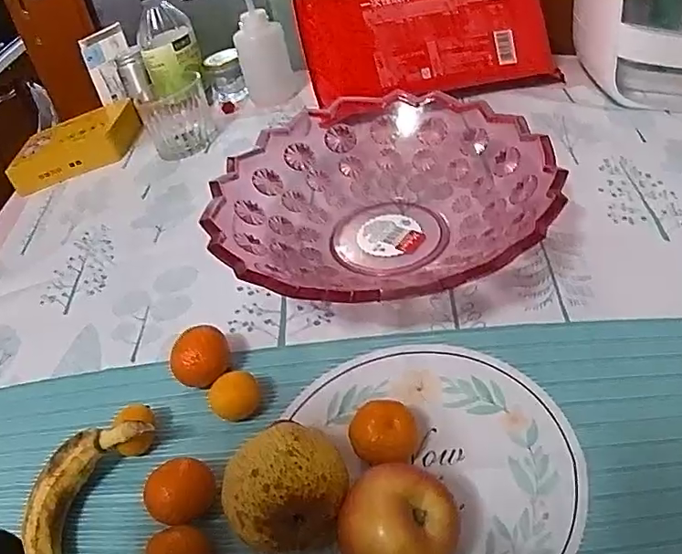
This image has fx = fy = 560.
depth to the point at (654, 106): 57.8 centimetres.
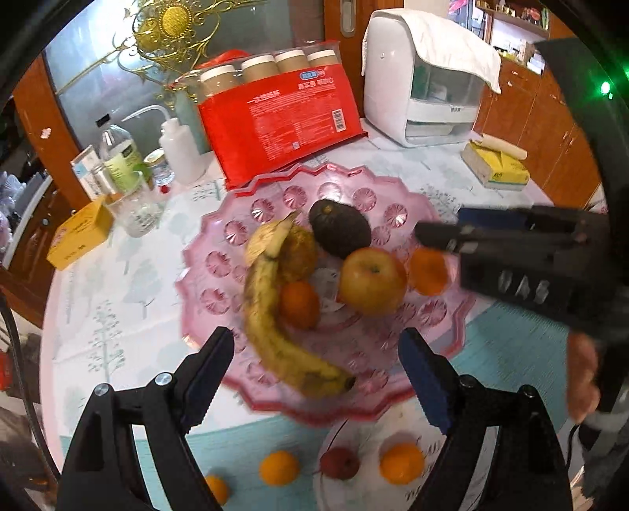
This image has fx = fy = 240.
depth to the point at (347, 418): 13.6 centimetres.
